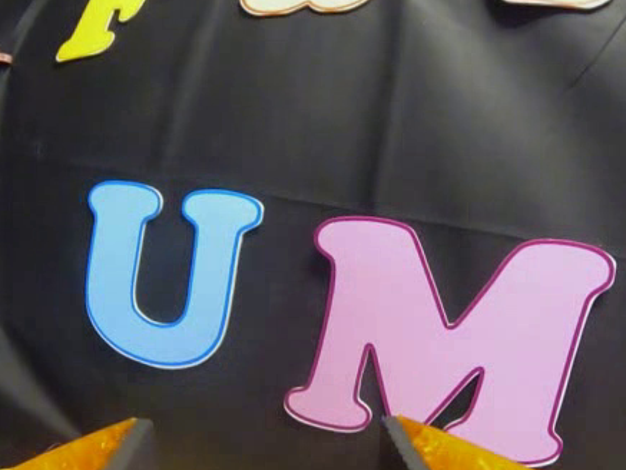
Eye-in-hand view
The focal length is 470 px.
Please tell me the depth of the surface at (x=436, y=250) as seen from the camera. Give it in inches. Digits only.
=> 20.9
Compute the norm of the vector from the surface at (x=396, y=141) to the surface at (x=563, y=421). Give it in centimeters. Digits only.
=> 44.3
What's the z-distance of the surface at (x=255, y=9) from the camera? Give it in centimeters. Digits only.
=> 71.7
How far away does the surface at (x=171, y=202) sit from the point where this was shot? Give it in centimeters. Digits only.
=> 67.2
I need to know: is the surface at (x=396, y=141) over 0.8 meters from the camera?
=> no
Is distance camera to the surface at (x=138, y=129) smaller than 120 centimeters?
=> yes
